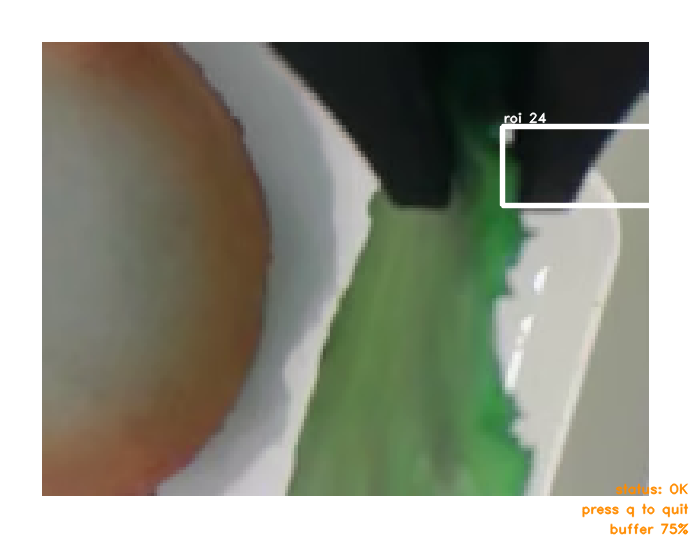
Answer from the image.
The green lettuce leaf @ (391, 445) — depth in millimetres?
125 mm
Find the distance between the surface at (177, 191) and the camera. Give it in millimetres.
206 mm
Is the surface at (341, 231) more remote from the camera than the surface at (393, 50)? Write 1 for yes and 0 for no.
1
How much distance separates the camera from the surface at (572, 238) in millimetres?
272 mm
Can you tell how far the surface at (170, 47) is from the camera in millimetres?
209 mm
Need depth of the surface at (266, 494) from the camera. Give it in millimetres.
227 mm
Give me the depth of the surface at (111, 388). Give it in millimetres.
198 mm
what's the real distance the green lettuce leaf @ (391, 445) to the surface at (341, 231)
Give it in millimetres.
120 mm
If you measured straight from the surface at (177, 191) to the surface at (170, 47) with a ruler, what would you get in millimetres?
25 mm
